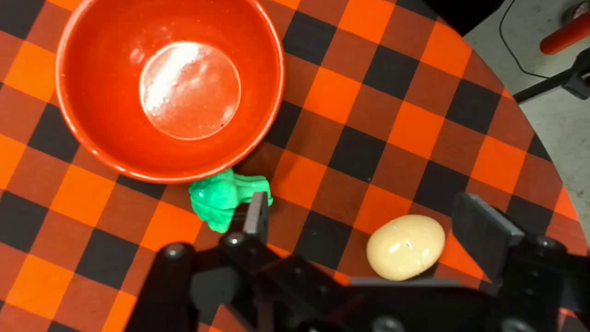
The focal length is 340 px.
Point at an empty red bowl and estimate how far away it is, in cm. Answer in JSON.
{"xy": [105, 92], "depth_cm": 27.1}
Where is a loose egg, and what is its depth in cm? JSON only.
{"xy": [405, 247], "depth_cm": 25.0}
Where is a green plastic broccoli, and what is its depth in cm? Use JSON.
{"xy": [215, 198], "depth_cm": 24.3}
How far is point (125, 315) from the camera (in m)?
0.280
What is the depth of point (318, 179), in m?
0.296
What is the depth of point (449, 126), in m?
0.305
